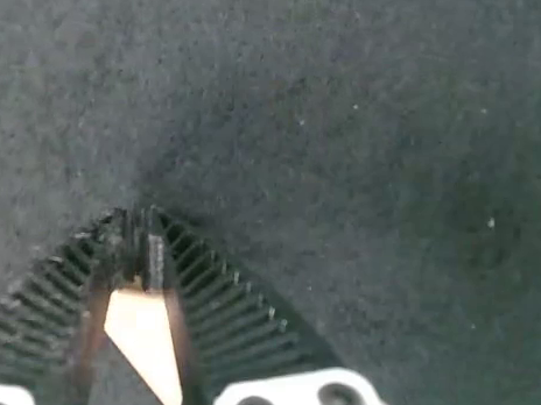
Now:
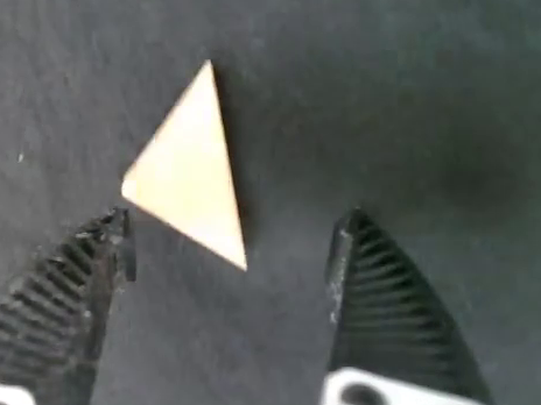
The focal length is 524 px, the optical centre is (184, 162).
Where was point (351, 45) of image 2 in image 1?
[235, 210]
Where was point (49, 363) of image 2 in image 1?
on the gripper
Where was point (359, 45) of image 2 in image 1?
[242, 209]
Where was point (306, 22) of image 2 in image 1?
[192, 195]
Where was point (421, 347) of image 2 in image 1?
on the gripper
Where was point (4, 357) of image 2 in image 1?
on the gripper
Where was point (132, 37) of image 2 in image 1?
[43, 220]
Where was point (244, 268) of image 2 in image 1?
out of view
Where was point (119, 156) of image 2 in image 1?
hidden
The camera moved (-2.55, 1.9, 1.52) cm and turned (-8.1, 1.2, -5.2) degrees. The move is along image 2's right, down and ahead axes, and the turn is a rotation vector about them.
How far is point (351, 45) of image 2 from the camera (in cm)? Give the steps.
Same point in image 1: (235, 210)
Lens distortion: small
Without the rotation = (235, 210) rotated by (8.1, -1.2, 5.2) degrees = (223, 140)
Parallax in x = 223 - 351 = -128 px
Pixels from centre = 223 - 184 = 39 px
Depth = (focal length × move right - pixels from centre × move ahead) / parallax = (524 × (-2.55) - 39 × 1.52) / (-128) = (-1336.2 - 59.28) / (-128) = -1395.48 / (-128) = 10.9 cm
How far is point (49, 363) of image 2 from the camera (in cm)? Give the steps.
Same point in image 1: it moves with the camera, so can't triangulate
Depth by eye ≈ 8.4 cm
